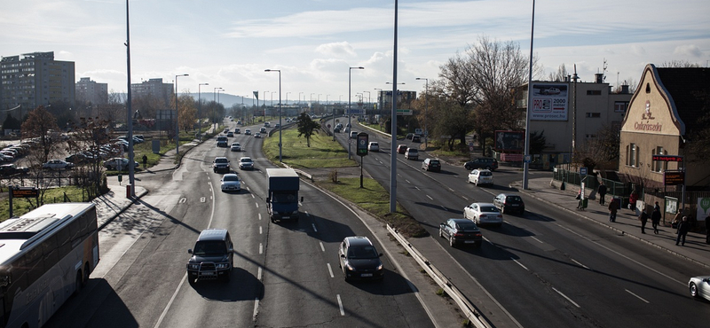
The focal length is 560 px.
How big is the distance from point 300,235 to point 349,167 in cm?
3637

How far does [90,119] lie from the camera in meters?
49.4

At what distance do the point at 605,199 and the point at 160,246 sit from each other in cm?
3142

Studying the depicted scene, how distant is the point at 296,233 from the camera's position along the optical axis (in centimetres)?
3097

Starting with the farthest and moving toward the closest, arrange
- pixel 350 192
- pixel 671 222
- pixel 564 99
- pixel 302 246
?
pixel 564 99 → pixel 350 192 → pixel 671 222 → pixel 302 246

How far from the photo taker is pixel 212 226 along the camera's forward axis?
108ft

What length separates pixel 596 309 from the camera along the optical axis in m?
18.5

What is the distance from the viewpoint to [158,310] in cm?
1839

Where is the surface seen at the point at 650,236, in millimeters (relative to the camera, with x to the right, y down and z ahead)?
(16126, 3941, 30375)

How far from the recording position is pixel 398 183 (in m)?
53.4

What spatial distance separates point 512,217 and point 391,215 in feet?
27.2

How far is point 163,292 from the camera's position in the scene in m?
20.5

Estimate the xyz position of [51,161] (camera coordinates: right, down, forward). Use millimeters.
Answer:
(-32958, -241, 60625)

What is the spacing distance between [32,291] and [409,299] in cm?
1162

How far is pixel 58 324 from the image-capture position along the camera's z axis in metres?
17.2

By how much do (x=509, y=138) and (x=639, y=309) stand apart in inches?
2074

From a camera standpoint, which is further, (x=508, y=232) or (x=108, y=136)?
(x=108, y=136)

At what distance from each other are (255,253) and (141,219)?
1269cm

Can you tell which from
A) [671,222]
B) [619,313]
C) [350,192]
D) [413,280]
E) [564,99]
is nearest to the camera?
[619,313]

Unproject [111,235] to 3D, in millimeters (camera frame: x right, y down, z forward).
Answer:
(-13396, 3929, 30656)

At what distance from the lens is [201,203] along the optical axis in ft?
137

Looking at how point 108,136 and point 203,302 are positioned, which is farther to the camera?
point 108,136

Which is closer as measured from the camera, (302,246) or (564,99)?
(302,246)
